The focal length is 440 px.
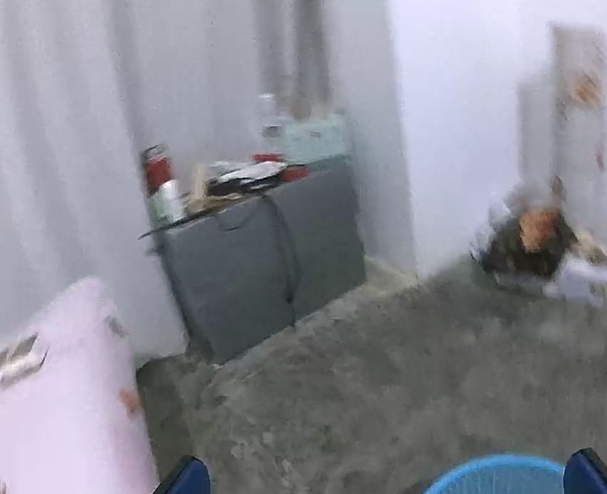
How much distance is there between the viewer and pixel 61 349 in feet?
1.527

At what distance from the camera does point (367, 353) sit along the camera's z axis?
108.1cm

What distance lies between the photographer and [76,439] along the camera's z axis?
12.38 inches

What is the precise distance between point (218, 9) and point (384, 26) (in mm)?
482

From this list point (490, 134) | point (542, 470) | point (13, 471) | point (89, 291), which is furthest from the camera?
point (490, 134)

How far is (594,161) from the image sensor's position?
107.8 cm

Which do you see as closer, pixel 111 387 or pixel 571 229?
pixel 111 387

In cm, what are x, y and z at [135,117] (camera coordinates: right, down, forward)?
(-46.7, -36.8, 112.6)

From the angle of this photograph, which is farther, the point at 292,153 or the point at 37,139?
the point at 292,153

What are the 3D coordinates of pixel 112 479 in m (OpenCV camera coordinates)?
(-0.153, 0.163, 0.279)

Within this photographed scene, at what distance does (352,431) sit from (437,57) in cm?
103.5

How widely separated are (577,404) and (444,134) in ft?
2.805

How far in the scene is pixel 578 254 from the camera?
3.611ft

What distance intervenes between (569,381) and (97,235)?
3.912 feet

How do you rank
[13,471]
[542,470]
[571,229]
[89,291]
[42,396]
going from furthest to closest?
[571,229] → [89,291] → [542,470] → [42,396] → [13,471]

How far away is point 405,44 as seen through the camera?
110.8 centimetres

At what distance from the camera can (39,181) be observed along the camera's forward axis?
939 millimetres

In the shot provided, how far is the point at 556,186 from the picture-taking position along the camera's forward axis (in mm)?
1202

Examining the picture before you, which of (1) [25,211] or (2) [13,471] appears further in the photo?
(1) [25,211]

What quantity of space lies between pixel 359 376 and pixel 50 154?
0.937 meters

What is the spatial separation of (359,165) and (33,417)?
45.96 inches

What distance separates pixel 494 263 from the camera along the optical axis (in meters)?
1.173

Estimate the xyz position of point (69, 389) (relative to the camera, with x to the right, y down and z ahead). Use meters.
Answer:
(-0.242, 0.127, 0.385)
